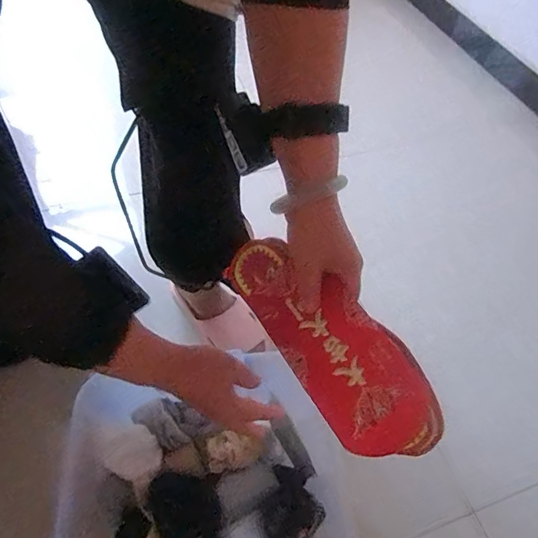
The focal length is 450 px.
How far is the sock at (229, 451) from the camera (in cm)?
52.6
